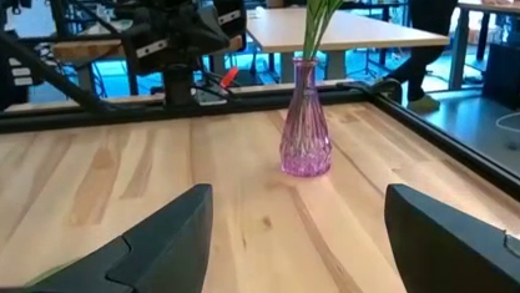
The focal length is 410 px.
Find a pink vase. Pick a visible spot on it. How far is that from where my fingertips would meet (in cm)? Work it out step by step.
Where the fingertips would meet: at (310, 205), depth ≈ 10.9 cm
Pink vase: at (304, 147), depth ≈ 51.2 cm
Forward = object depth − fingertip depth = 51.2 − 10.9 = 40.3 cm
Right of the fingertips ≈ 3.2 cm
Down from the fingertips ≈ -0.4 cm
Total distance = √(forward² + right² + down²) = √(40.3² + 3.2² + (-0.4)²) = 40.4 cm
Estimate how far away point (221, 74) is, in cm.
84.5
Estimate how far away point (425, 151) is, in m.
0.58
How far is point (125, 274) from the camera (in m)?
0.06
